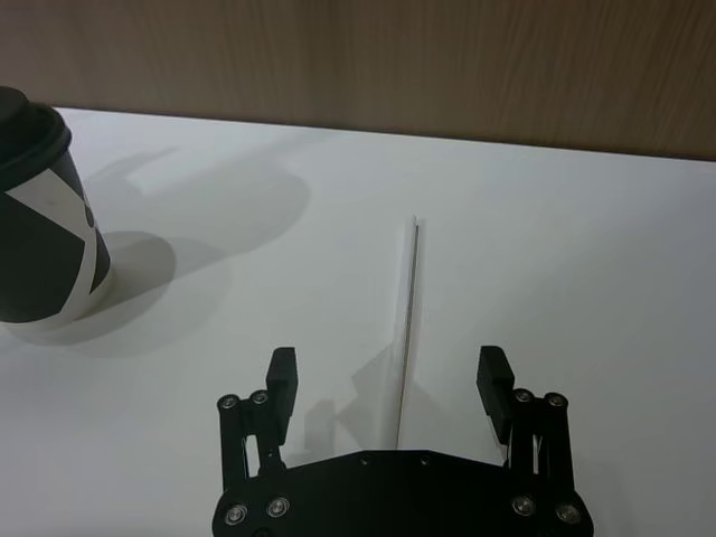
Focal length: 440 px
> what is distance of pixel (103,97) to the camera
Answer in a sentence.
The camera sees pixel (103,97) at a depth of 45.4cm.
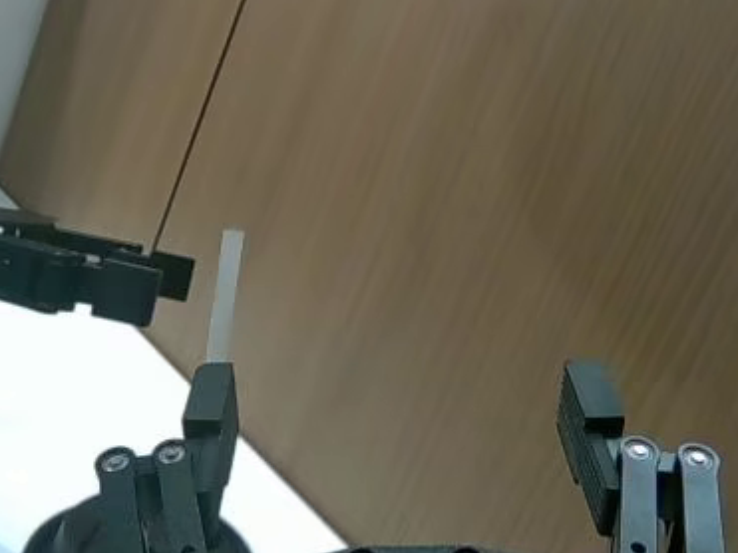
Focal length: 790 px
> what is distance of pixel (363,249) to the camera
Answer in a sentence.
The camera sees pixel (363,249) at a depth of 56.1cm.
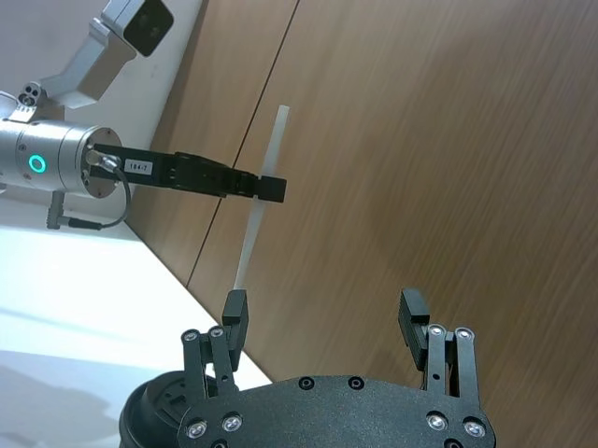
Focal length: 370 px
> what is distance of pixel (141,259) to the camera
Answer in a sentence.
The camera sees pixel (141,259) at a depth of 78.6cm.
